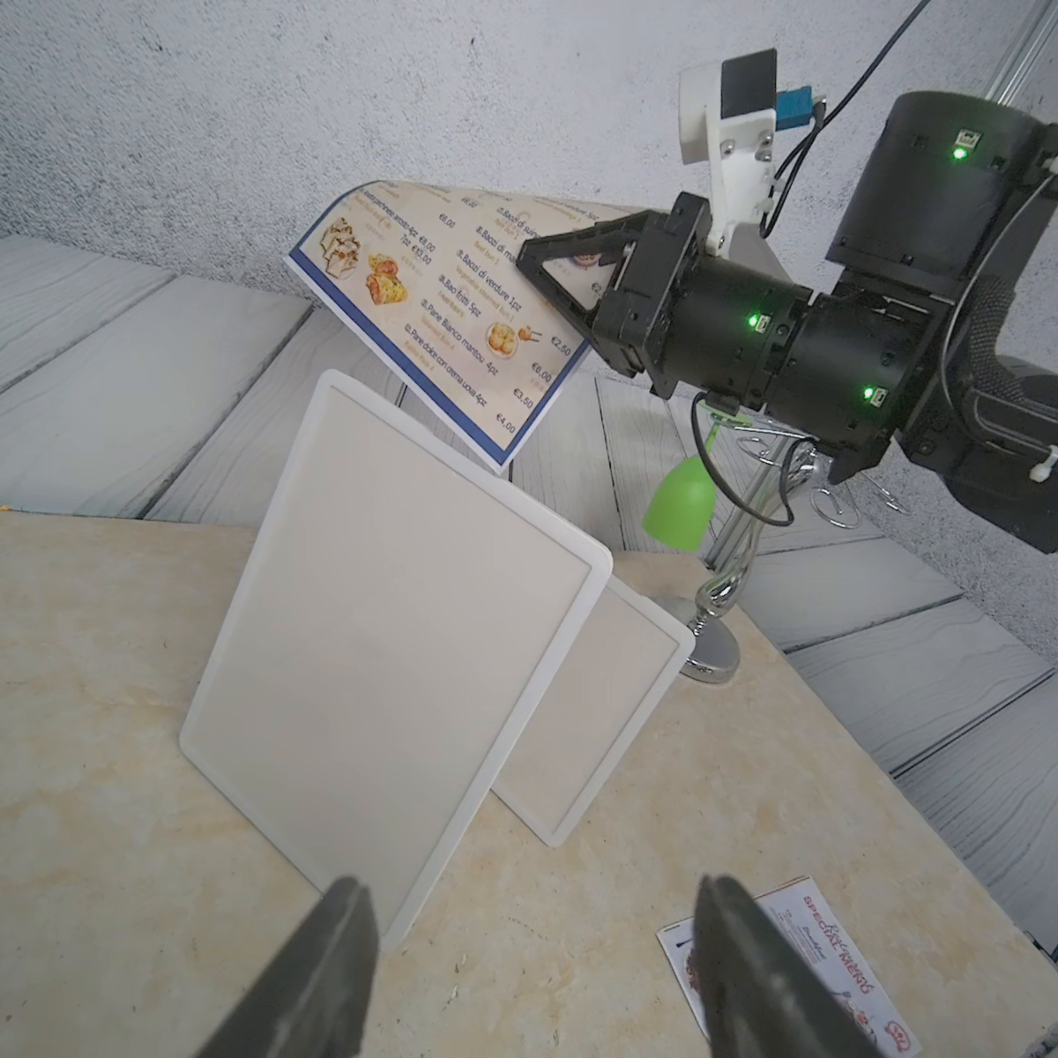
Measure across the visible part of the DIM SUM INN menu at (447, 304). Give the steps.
Physical size ≈ 12.2 cm
Edge pixels: (390, 364), (552, 198)
Apparent size = √((552 - 390)² + (364 - 198)²) = 232 px
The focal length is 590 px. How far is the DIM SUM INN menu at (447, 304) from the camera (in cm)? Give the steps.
Distance from the camera = focal length · physical size / apparent size = 590 · 12.2 / 232 = 31.0 cm
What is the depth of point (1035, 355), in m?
0.704
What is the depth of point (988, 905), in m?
0.652
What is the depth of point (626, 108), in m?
0.608
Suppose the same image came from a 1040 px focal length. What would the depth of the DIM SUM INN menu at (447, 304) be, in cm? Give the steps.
Distance from the camera = focal length · physical size / apparent size = 1040 · 12.2 / 232 = 54.7 cm
